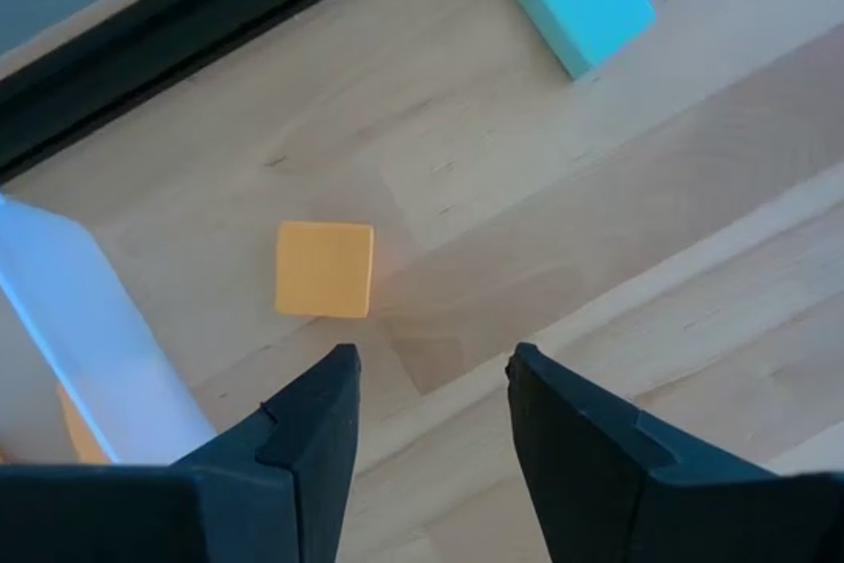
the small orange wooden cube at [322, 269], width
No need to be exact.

3 cm

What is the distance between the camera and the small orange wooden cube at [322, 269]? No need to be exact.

16 cm

